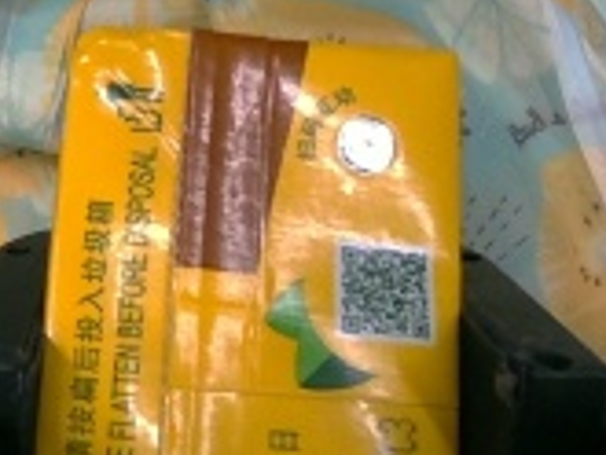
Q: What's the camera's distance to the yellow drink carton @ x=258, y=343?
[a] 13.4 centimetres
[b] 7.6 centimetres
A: b
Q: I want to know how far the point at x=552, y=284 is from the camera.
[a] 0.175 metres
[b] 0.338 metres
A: a
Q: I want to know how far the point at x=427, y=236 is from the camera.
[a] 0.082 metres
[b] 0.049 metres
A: a
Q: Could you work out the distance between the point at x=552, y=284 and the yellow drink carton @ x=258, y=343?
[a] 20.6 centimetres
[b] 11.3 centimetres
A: b
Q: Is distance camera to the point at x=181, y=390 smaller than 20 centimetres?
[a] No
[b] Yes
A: b
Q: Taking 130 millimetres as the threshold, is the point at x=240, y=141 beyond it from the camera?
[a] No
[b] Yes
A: a
